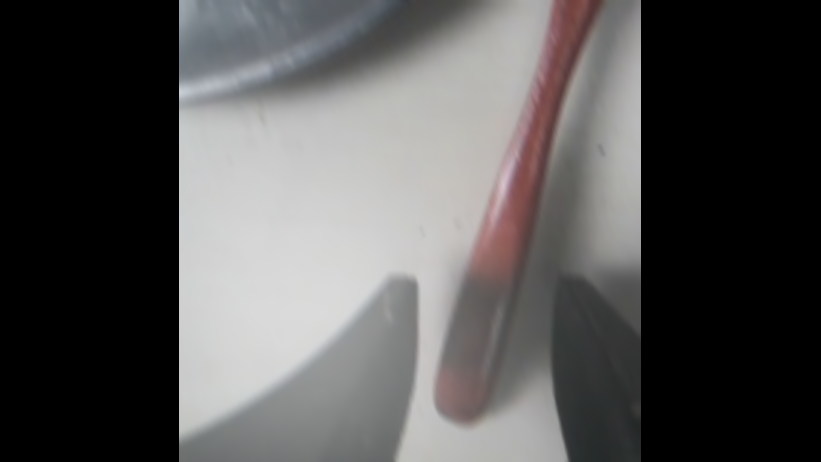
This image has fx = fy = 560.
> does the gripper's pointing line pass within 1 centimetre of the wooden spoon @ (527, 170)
No
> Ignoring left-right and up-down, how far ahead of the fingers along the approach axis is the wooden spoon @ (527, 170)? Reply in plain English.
0.9 centimetres ahead.
